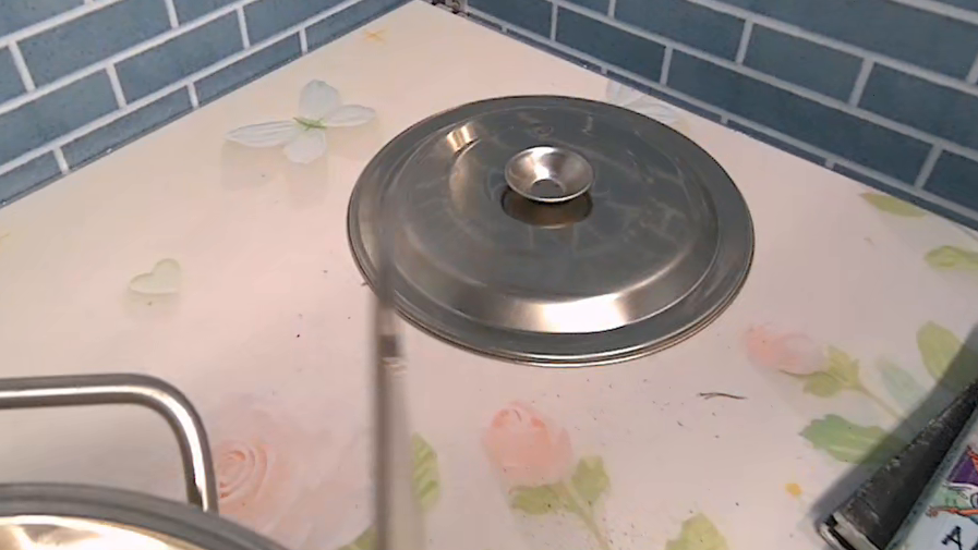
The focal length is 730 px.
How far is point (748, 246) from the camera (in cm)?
45.3
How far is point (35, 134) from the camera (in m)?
0.550
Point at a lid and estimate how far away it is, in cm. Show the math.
Pixel: (556, 227)
Edges: (348, 229), (751, 229)
Size in pixels = 751 − 348 = 403 px
Physical size ≈ 25.6 cm
Distance = focal length × physical size / size in pixels = 730 × 25.6 / 403 = 46.4 cm
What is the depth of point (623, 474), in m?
0.357
